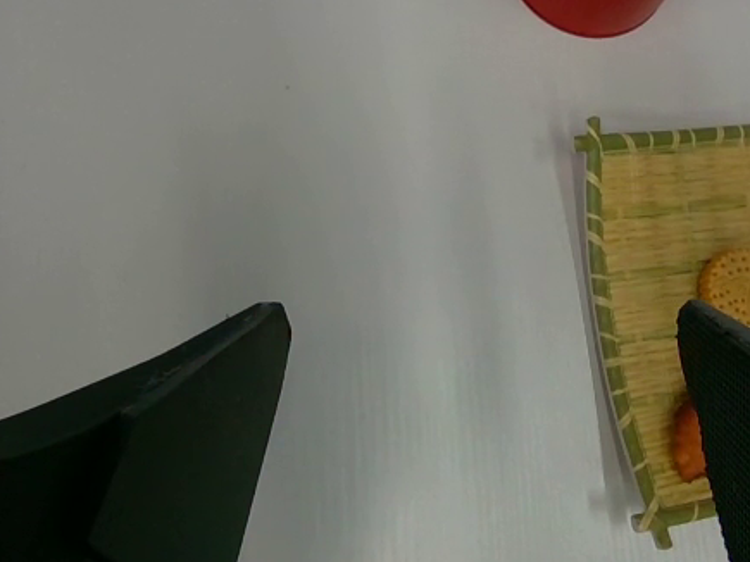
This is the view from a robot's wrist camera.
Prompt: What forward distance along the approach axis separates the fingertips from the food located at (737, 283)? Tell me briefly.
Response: 5.4 in ahead.

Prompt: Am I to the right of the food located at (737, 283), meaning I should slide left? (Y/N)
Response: N

